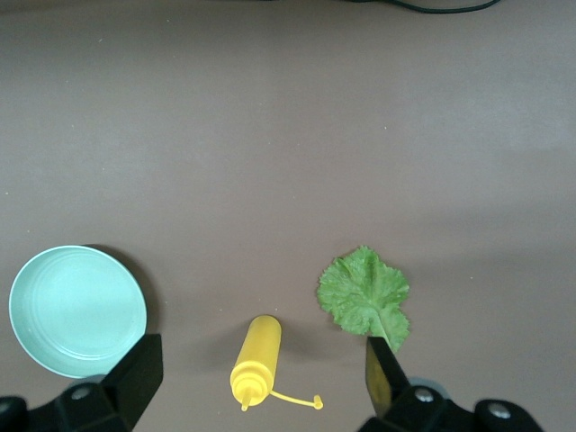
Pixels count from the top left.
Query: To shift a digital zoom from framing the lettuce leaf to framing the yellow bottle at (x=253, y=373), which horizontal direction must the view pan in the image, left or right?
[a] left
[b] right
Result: a
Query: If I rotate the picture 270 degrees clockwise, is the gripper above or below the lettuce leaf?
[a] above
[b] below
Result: b
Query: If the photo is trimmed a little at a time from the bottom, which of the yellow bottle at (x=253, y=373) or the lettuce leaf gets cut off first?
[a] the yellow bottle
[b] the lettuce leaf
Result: a
